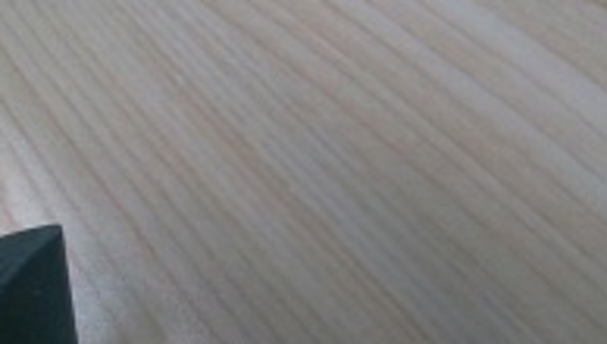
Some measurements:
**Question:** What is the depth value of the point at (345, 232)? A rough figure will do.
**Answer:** About 12 cm

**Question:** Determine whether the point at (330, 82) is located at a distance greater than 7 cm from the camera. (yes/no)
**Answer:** Yes

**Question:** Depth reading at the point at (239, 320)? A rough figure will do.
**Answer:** About 11 cm

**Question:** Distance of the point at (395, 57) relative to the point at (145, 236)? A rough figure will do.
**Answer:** About 6 cm

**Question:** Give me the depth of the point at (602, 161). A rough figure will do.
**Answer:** About 12 cm

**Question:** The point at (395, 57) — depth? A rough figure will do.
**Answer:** About 14 cm

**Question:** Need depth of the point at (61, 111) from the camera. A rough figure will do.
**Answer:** About 13 cm

